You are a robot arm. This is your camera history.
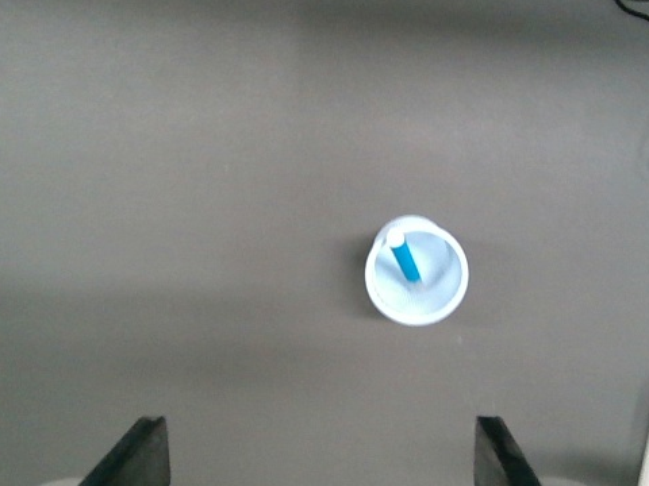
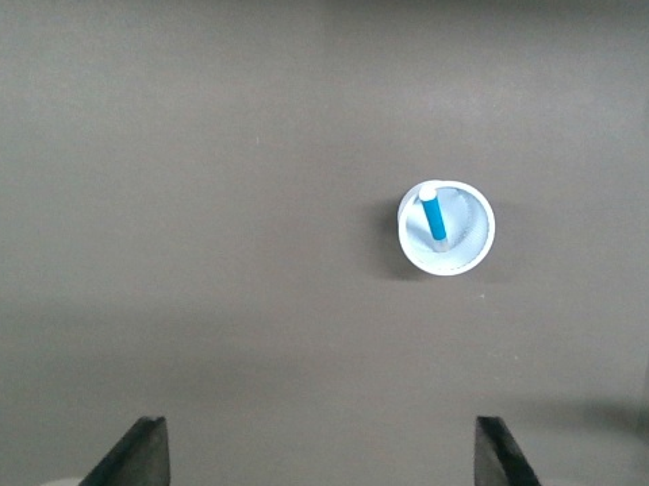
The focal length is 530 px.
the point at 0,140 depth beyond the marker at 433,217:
9.0 centimeters.
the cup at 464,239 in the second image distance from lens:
54.8 centimeters.
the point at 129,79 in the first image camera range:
54.7 centimeters.
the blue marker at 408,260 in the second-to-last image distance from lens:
47.2 centimeters.
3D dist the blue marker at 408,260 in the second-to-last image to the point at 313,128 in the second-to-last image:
17.3 centimeters.
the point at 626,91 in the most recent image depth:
55.1 centimeters.
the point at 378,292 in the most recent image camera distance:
59.9 centimeters.
